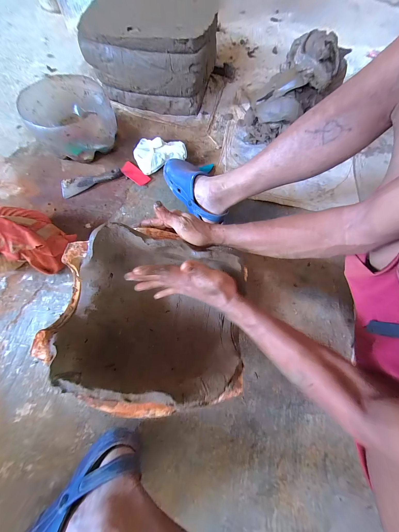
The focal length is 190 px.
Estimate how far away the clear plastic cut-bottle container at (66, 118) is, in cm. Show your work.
Edge pixels: (18, 114), (115, 114)
True size ≈ 31.0 cm
Apparent size = 115 − 18 = 97 px
Depth = focal length × true size / apparent size = 190 × 31.0 / 97 = 60.7 cm
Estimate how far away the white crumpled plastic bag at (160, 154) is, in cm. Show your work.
Edge pixels: (133, 156), (187, 156)
True size ≈ 17.5 cm
Apparent size = 187 − 133 = 54 px
Depth = focal length × true size / apparent size = 190 × 17.5 / 54 = 61.6 cm
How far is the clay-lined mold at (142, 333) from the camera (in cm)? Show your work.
Edge pixels: (30, 351), (240, 349)
True size ≈ 40.0 cm
Apparent size = √((240 − 30)² + (351 − 349)²) = 210 px
Depth = focal length × true size / apparent size = 190 × 40.0 / 210 = 36.2 cm
